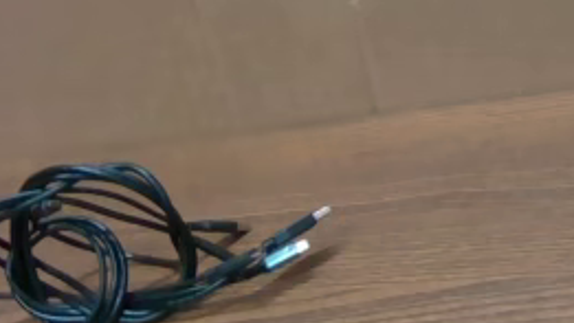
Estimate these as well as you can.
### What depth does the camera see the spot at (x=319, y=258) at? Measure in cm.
Roughly 47.5 cm from the viewpoint.

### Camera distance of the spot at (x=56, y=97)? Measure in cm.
77.0 cm.

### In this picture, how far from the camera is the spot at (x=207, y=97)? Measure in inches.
About 28.0 in from the camera.

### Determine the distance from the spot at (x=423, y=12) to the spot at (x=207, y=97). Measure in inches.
Around 9.1 in.

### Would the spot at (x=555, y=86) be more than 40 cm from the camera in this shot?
yes

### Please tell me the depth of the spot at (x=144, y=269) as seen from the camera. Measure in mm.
Depth: 528 mm.

